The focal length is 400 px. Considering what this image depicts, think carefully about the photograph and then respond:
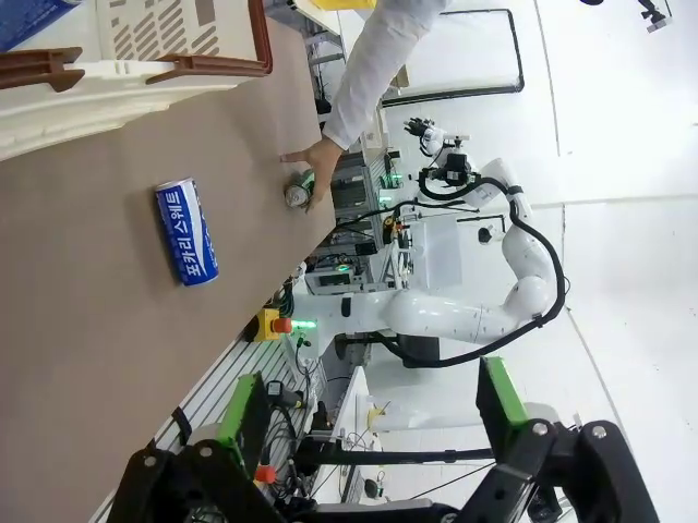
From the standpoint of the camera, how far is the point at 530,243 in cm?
98.7

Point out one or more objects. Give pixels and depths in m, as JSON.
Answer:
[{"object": "blue can", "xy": [187, 232], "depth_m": 0.454}]

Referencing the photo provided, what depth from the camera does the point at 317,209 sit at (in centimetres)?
104.3

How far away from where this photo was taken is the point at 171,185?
438 millimetres

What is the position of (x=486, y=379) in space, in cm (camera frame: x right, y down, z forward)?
(4.8, 3.9, 12.8)

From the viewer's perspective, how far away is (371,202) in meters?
2.546

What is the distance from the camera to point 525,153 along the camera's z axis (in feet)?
12.183

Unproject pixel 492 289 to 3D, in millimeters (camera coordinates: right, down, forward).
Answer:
(1568, 238, 4158)

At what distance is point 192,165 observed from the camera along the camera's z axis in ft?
1.741

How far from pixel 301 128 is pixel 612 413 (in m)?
3.089

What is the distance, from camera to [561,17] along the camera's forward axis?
9.822 ft

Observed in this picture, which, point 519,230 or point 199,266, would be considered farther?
point 519,230

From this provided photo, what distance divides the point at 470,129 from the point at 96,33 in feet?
12.960

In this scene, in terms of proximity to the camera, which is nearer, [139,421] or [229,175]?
[139,421]

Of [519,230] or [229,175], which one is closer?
[229,175]

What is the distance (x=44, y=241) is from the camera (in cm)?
29.0

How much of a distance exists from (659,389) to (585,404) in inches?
28.74

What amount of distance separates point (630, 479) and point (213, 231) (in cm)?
59.1
